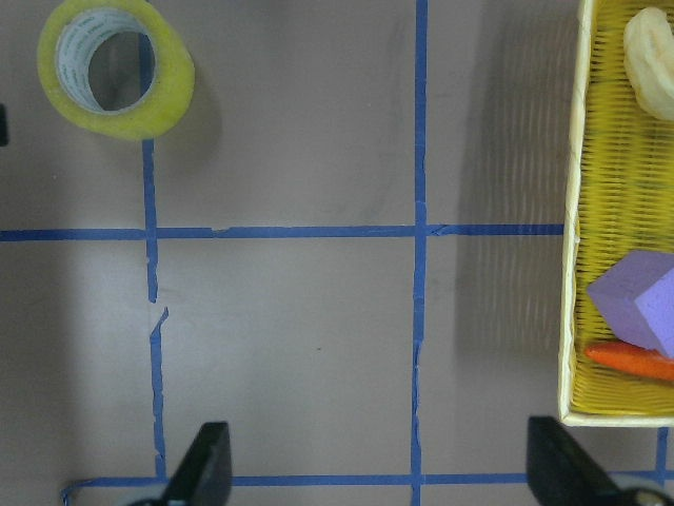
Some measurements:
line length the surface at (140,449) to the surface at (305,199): 0.282 m
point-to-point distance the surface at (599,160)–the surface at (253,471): 0.423 m
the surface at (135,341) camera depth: 0.449 m
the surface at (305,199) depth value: 0.434 m
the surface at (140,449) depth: 0.460 m
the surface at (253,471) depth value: 0.463 m
